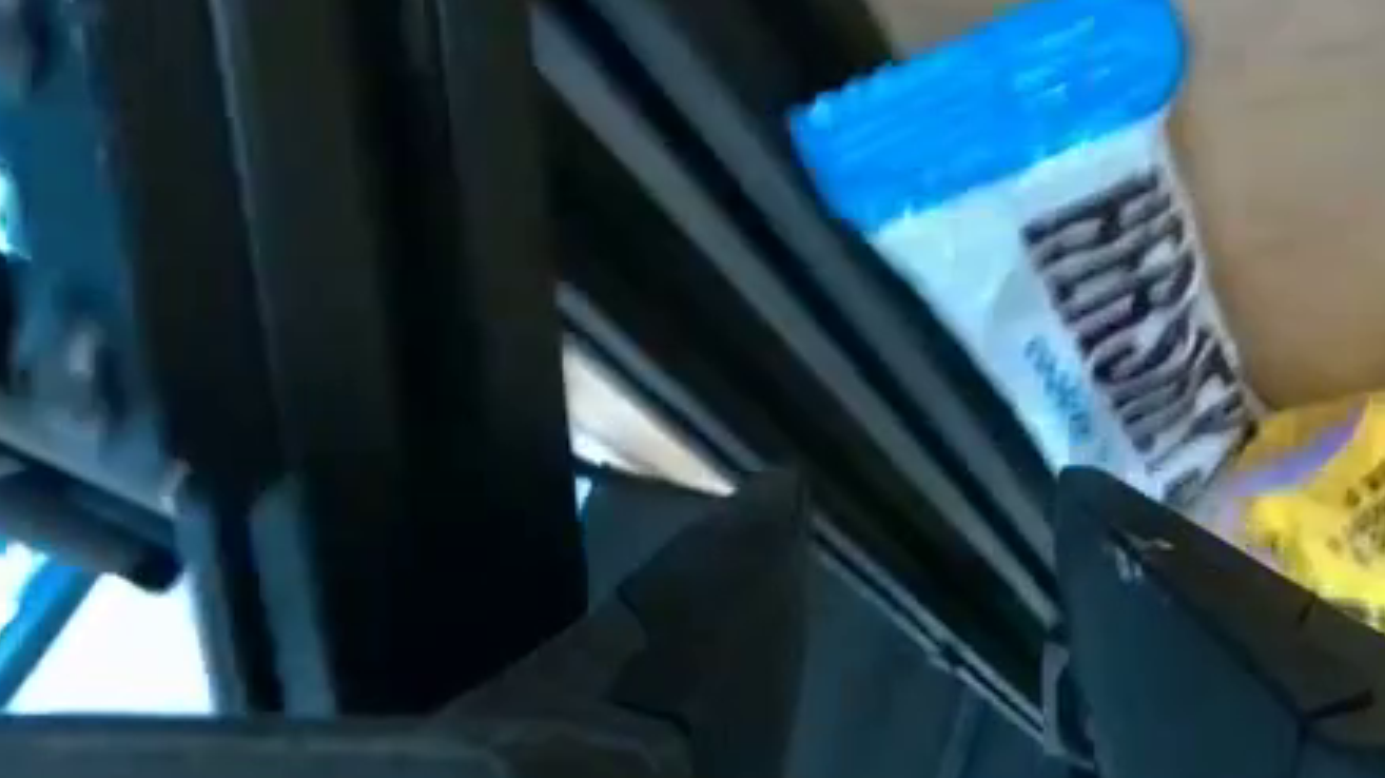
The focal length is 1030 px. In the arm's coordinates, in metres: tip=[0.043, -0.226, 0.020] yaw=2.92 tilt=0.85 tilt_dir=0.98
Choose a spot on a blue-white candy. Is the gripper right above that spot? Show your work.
Blue-white candy: at (1048, 238)
Going straight down, the gripper lands at: (1004, 357)
Error right in the image ≈ 0.001 m
Error up in the image ≈ 0.019 m
Image right, in the arm's axes = (cos(yaw), sin(yaw)) = (cos(2.92), sin(2.92)) = (-0.976, 0.220)
Image up, in the arm's axes = (-sin(yaw), cos(yaw)) = (-0.220, -0.976)
Move = error right · image right + error up · image up = 0.001 · (-0.976, 0.220) + 0.019 · (-0.220, -0.976) = (-0.005, -0.018) m
New position = tip + move = (0.043, -0.226) + (-0.005, -0.018) = (0.038, -0.244) m
Length of the move = √((-0.005)² + (-0.018)²) = 0.019 m
Lined up (within 0.02 m)? 0.019 < 0.02, so yes
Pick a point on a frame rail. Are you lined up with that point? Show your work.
Frame rail: at (747, 286)
Going straight down, the gripper lands at: (1004, 357)
Error right in the image ≈ -0.030 m
Error up in the image ≈ 0.002 m
Image right, in the arm's axes = (cos(yaw), sin(yaw)) = (cos(2.92), sin(2.92)) = (-0.976, 0.220)
Image up, in the arm's axes = (-sin(yaw), cos(yaw)) = (-0.220, -0.976)
Move = error right · image right + error up · image up = -0.030 · (-0.976, 0.220) + 0.002 · (-0.220, -0.976) = (0.029, -0.009) m
New position = tip + move = (0.043, -0.226) + (0.029, -0.009) = (0.072, -0.235) m
Length of the move = √(0.029² + (-0.009)²) = 0.030 m
Lined up (within 0.02 m)? 0.030 ≥ 0.02, so no
